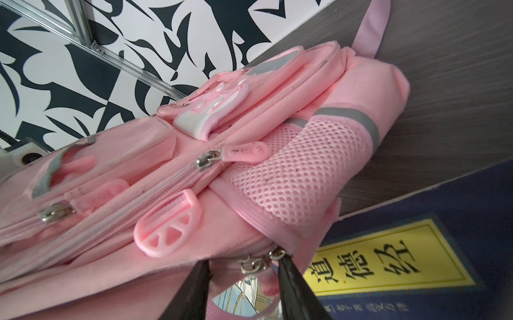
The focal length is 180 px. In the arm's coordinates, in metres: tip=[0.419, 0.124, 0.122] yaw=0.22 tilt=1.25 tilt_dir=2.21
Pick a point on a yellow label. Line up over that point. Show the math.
Yellow label: at (388, 263)
Where the gripper would land: (258, 264)
Error right in the picture ≈ 0.035 m
Error up in the picture ≈ 0.005 m
Picture right, in the arm's axes = (cos(yaw), sin(yaw)) = (cos(0.22), sin(0.22)) = (0.976, 0.218)
Picture up, in the arm's axes = (-sin(yaw), cos(yaw)) = (-0.218, 0.976)
Move = error right × picture right + error up × picture up = 0.035 × (0.976, 0.218) + 0.005 × (-0.218, 0.976) = (0.033, 0.013) m
New position = tip + move = (0.419, 0.124) + (0.033, 0.013) = (0.452, 0.137) m
Length of the move = √(0.033² + 0.013²) = 0.035 m
Already lined up (within 0.02 m)? 0.035 ≥ 0.02, so no
